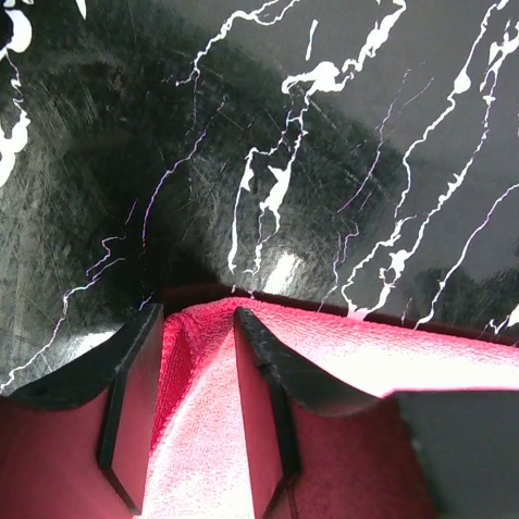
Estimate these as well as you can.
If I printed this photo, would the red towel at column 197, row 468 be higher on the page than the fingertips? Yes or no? no
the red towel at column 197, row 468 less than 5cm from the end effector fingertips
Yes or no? no
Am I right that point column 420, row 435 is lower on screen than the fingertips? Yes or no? yes
